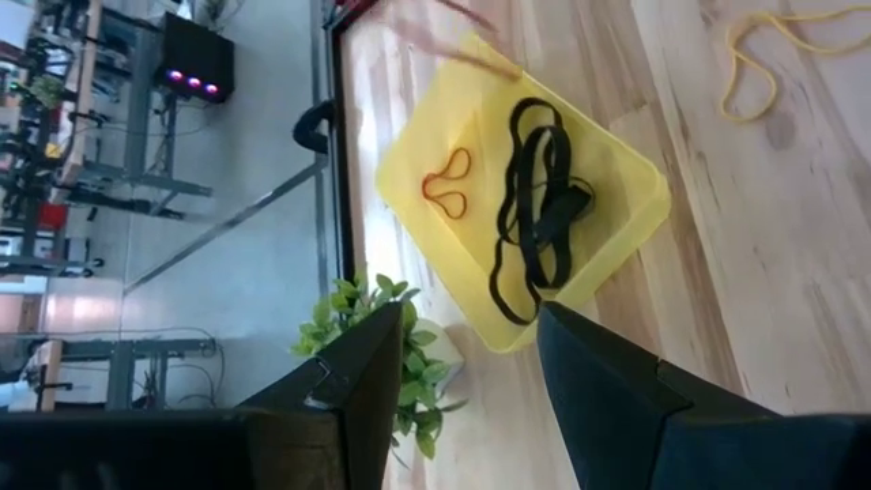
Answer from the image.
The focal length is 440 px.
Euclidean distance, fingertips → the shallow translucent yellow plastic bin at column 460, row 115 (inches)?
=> About 16.1in
